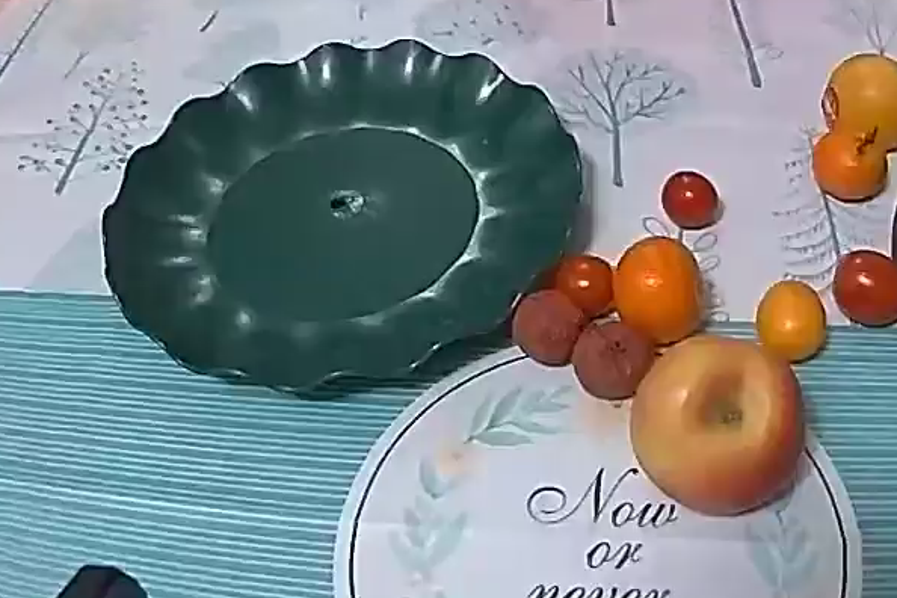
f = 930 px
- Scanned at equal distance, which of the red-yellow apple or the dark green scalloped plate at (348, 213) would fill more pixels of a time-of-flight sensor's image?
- The dark green scalloped plate.
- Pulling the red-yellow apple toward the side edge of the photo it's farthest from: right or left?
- Left.
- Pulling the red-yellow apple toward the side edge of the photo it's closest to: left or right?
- Right.
